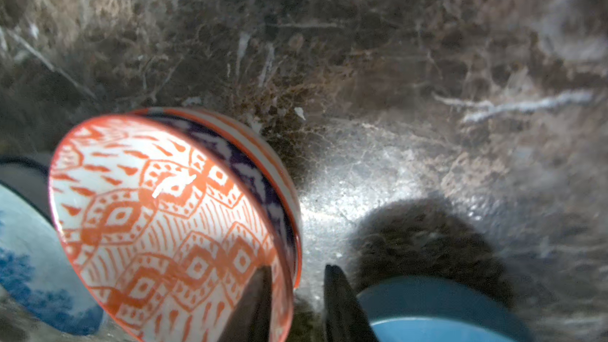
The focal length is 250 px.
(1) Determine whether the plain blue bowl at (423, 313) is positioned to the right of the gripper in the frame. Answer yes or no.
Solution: Yes.
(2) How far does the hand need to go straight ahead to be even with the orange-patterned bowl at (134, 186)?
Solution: 0.030 m.
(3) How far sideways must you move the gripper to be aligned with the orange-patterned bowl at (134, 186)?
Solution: 0.076 m left.
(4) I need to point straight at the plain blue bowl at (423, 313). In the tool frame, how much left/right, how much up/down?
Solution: 0.060 m right, 0.033 m down.
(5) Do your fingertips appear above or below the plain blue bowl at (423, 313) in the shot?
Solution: Above.
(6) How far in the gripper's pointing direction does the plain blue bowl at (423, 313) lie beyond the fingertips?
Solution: 0.006 m.
